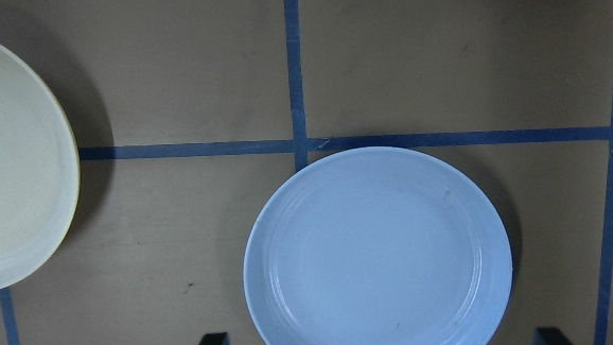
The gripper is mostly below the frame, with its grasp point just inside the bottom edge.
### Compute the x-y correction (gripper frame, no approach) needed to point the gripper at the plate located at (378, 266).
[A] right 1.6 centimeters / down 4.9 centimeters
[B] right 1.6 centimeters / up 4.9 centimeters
A

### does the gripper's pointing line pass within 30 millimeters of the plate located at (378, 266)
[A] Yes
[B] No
B

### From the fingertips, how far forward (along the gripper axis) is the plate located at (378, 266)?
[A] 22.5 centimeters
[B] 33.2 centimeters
A

